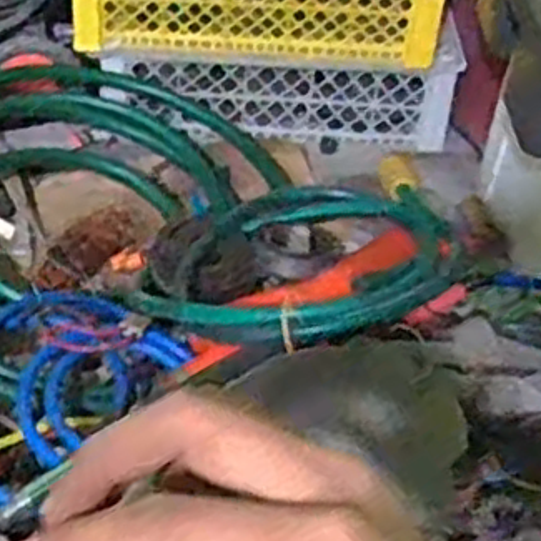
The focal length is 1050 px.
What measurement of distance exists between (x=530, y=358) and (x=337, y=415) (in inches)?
8.19

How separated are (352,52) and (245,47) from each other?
0.400 ft

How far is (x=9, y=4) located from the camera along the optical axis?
1193 mm

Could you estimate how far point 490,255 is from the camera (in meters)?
1.210

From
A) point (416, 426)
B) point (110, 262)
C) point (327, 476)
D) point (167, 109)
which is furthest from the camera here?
point (167, 109)

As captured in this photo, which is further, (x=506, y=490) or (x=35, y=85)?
(x=35, y=85)

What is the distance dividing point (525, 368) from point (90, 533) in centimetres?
71.2

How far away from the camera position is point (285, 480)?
288mm

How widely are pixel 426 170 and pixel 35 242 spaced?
0.479 m

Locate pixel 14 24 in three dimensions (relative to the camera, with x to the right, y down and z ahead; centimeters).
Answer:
(-29.8, -28.6, 120.2)

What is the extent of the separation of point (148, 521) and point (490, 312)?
32.18 inches

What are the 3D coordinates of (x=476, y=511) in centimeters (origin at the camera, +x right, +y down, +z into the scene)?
(17.3, 20.1, 89.4)

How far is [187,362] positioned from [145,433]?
23.89 inches

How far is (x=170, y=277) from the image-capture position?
104.6 centimetres

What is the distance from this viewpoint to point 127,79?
3.938 ft

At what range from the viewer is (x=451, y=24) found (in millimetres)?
1167

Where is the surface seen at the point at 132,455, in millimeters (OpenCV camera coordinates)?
(-39, 51, 299)

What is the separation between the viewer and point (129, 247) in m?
1.116

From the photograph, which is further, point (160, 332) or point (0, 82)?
point (0, 82)

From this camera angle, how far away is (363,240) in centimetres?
116.6

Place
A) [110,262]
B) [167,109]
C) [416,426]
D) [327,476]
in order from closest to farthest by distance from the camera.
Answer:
[327,476], [416,426], [110,262], [167,109]

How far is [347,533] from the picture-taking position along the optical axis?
26.6 centimetres

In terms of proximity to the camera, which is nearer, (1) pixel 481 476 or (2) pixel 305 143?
(1) pixel 481 476
